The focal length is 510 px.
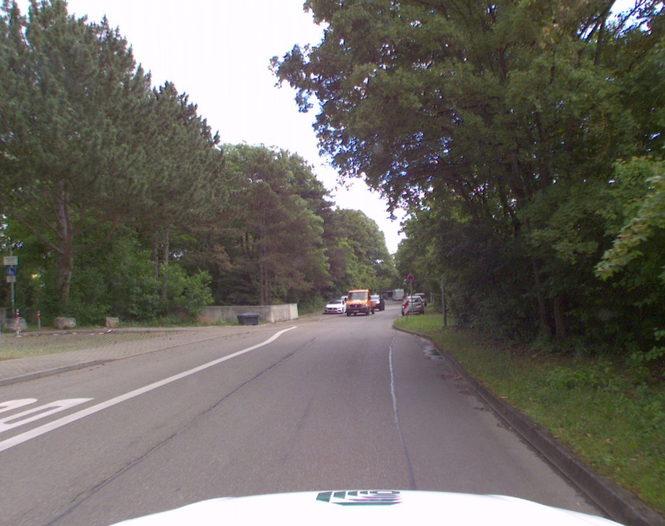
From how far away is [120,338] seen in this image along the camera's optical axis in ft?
67.6

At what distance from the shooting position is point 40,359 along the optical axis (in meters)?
13.4

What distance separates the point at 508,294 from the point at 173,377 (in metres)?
8.09

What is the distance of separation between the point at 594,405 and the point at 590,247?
2095 mm

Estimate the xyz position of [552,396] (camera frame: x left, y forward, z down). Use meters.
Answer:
(-2.63, 5.94, 1.58)

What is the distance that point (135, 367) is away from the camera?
39.6ft

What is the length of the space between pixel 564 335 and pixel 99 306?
839 inches

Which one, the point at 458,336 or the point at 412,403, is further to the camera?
the point at 458,336

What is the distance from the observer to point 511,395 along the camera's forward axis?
6466 millimetres

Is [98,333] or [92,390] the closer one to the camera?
[92,390]

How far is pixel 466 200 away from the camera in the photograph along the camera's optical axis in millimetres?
15936

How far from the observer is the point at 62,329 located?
23.2 m

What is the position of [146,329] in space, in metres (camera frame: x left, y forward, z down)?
(8.71, 24.44, 3.12)

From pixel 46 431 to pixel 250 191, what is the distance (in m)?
27.7

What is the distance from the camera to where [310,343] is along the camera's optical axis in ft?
56.7

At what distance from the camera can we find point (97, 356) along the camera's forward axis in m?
14.1

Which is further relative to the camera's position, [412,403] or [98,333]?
[98,333]

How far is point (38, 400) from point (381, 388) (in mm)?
5483

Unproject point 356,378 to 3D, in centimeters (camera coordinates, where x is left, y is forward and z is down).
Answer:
(-49, 972, 219)

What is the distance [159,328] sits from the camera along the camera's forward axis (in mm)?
24730

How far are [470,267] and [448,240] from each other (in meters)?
2.80

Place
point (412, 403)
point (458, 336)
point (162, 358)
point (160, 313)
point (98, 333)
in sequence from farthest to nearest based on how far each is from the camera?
point (160, 313), point (98, 333), point (458, 336), point (162, 358), point (412, 403)

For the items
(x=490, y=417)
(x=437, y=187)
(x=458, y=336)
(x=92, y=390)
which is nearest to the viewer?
(x=490, y=417)
